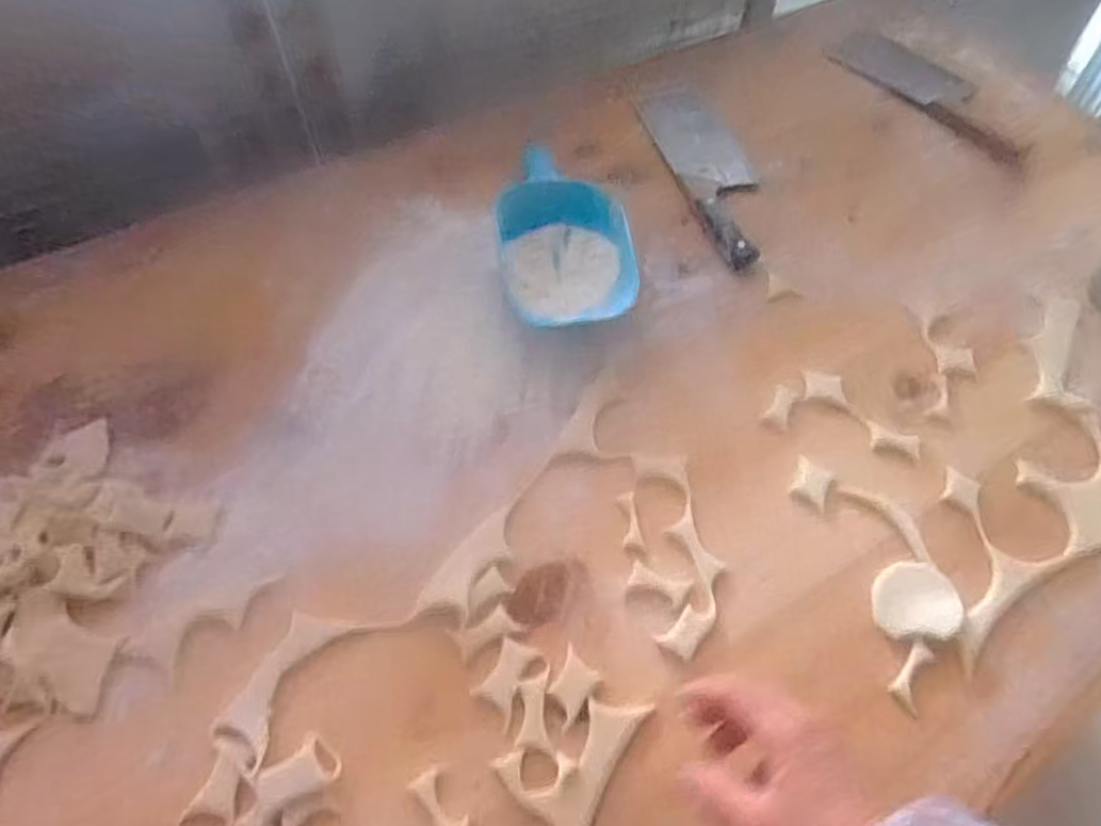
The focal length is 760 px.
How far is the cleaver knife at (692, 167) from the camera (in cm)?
80.8
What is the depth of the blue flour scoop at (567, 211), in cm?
70.4
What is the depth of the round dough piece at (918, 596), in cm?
55.4
